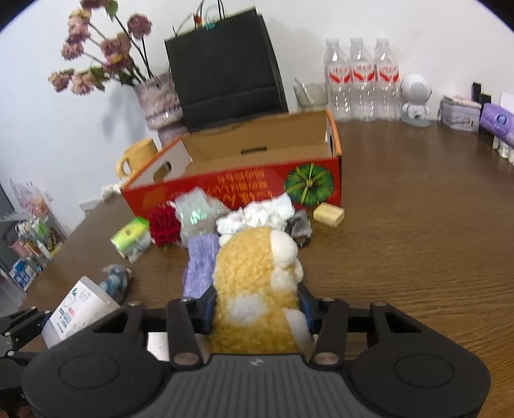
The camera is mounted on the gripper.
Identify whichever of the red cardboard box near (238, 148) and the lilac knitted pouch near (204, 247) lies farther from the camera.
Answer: red cardboard box
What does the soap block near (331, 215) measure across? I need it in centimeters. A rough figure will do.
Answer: 3
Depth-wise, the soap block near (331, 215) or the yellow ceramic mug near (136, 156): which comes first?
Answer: soap block
